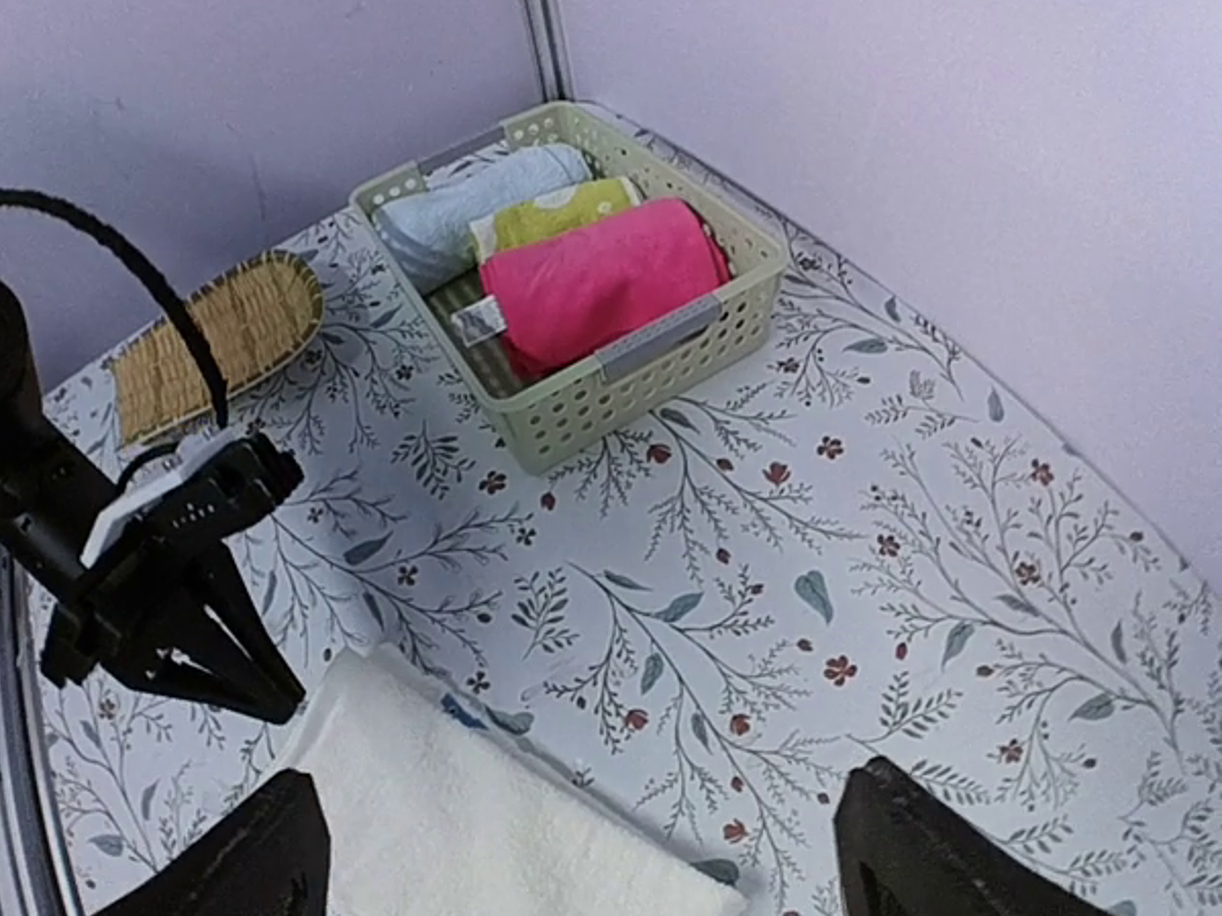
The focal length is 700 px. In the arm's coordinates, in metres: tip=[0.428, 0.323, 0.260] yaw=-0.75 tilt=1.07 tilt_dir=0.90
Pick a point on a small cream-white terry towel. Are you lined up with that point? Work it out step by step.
Small cream-white terry towel: at (462, 849)
Going straight down, the gripper lands at: (655, 859)
Error right in the picture: about -0.097 m
Error up in the picture: about 0.007 m
Picture right, in the arm's axes = (cos(yaw), sin(yaw)) = (cos(-0.75), sin(-0.75)) = (0.732, -0.682)
Picture up, in the arm's axes = (-sin(yaw), cos(yaw)) = (0.682, 0.732)
Move = error right * picture right + error up * picture up = -0.097 * (0.732, -0.682) + 0.007 * (0.682, 0.732) = (-0.066, 0.071) m
Goal = tip + move = (0.428, 0.323) + (-0.066, 0.071) = (0.362, 0.394) m
Length of the move = sqrt((-0.066)^2 + 0.071^2) = 0.097 m
Lined up (within 0.02 m)? 0.097 >= 0.02, so no
